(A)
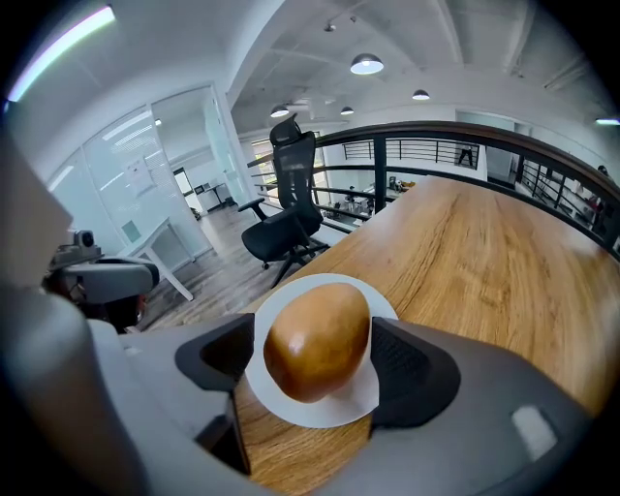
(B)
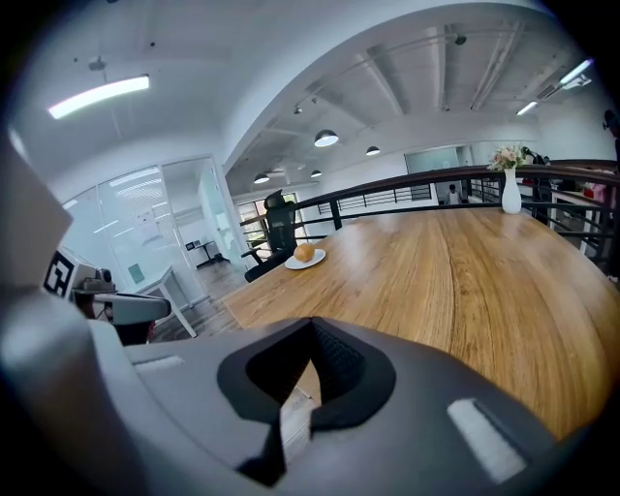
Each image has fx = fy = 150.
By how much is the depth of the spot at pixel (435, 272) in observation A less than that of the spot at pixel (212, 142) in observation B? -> 1980 mm.
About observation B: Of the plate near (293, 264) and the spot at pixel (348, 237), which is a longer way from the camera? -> The spot at pixel (348, 237).
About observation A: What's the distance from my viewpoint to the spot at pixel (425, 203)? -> 289 mm.
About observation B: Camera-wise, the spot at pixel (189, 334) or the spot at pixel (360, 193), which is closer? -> The spot at pixel (360, 193).
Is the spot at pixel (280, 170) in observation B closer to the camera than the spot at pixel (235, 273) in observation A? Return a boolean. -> False
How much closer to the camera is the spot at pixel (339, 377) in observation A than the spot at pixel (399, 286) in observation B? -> 204 mm.
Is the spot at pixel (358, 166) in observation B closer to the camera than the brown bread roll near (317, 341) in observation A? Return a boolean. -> False
